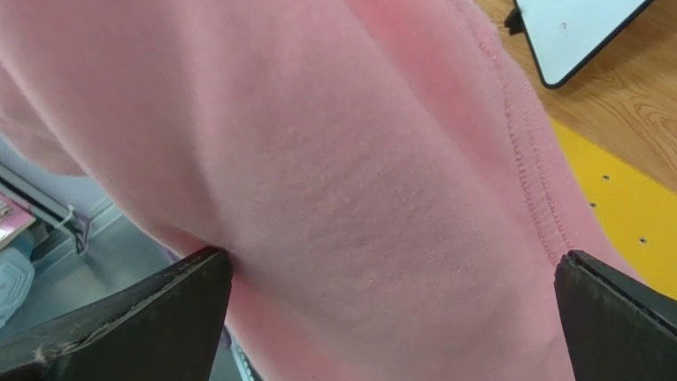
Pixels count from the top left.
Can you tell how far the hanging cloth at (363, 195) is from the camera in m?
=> 0.125 m.
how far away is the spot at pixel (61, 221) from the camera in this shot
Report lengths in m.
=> 0.953 m.
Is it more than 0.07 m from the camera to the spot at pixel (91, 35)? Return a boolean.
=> True
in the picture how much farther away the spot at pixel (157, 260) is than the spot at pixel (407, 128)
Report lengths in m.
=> 0.724 m.
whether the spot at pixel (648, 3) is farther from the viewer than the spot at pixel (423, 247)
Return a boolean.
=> True
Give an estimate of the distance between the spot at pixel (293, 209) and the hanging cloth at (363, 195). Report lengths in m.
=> 0.016 m.
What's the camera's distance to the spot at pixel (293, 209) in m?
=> 0.127 m.
